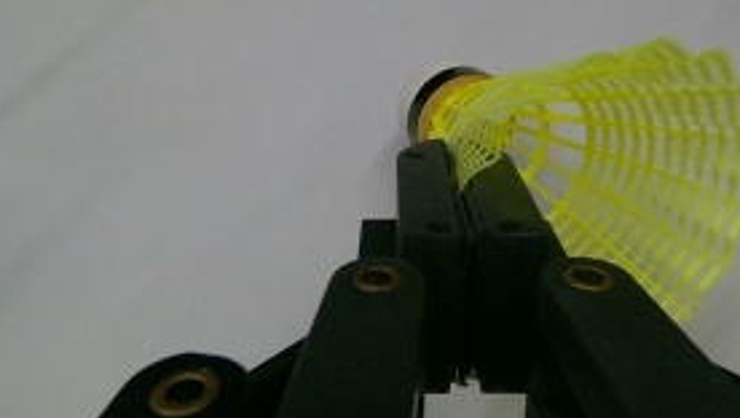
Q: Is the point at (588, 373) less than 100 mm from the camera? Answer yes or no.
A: Yes.
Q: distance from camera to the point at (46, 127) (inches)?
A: Looks like 8.5 in.
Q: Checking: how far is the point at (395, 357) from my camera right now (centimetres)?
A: It's about 6.2 cm away.
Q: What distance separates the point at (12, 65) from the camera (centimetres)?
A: That's 24.0 cm.
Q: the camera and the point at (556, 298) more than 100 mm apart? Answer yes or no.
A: No.
